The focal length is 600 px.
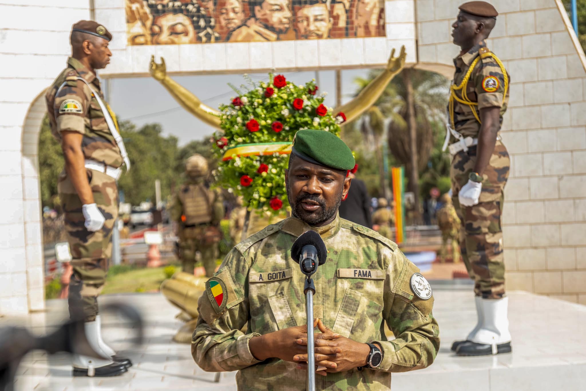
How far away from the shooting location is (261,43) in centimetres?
735

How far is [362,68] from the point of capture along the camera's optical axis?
7492mm

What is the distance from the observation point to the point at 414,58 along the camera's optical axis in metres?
7.53

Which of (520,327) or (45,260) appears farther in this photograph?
(45,260)

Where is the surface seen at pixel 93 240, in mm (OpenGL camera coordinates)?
(-1560, -356, -4695)

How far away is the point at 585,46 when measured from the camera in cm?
2348

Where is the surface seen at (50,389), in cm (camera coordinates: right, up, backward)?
(-176, -142, -436)

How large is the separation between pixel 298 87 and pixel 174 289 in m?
2.32

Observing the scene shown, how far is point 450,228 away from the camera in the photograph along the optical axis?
17.7 meters

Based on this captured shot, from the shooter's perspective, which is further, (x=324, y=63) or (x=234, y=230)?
(x=234, y=230)

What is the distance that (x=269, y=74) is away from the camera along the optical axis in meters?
5.29

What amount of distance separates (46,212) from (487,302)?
110ft

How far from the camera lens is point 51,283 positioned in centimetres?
1103

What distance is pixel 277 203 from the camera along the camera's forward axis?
4746mm

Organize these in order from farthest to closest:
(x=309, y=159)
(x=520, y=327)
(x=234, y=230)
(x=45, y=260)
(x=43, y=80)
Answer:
(x=45, y=260), (x=234, y=230), (x=43, y=80), (x=520, y=327), (x=309, y=159)

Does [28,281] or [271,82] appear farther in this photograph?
[28,281]

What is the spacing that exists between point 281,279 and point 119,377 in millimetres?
3105

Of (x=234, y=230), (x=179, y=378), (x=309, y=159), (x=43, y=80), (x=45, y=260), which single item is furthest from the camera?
(x=45, y=260)

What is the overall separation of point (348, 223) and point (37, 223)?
6394mm

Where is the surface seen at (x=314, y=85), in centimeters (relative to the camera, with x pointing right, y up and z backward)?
(18, 95, -516)

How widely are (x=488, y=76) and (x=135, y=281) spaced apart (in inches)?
541

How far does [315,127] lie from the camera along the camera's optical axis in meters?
4.92

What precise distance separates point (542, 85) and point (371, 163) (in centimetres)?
3921
